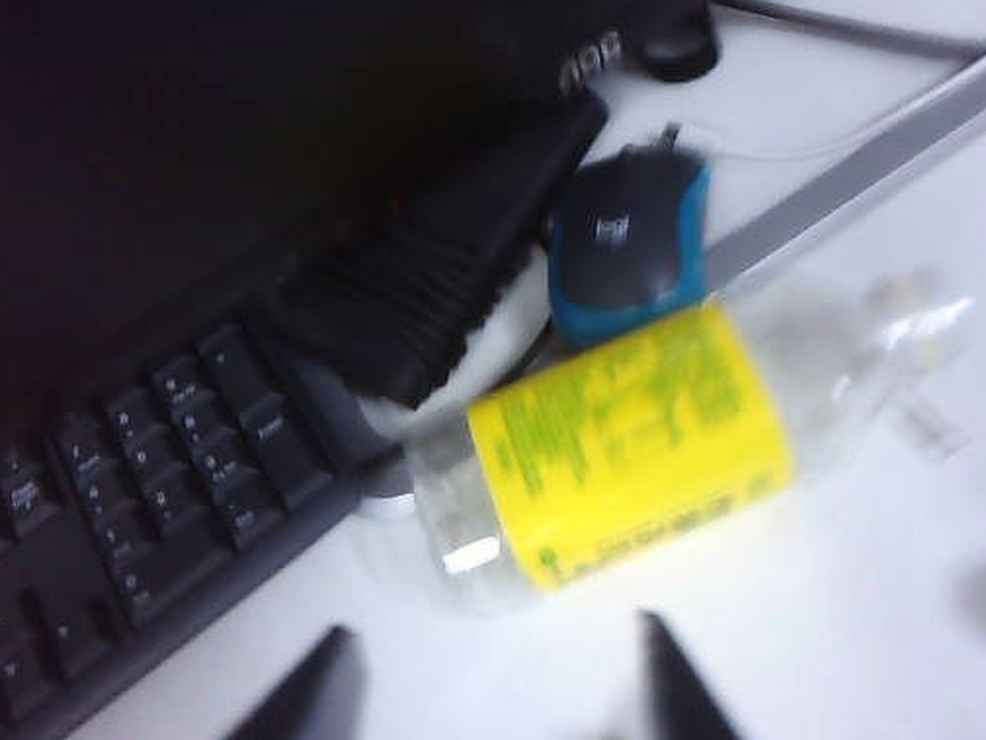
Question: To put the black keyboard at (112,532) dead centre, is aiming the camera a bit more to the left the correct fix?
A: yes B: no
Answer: A

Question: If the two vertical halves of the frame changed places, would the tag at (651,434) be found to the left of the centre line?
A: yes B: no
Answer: A

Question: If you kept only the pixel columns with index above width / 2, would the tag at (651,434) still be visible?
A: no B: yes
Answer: B

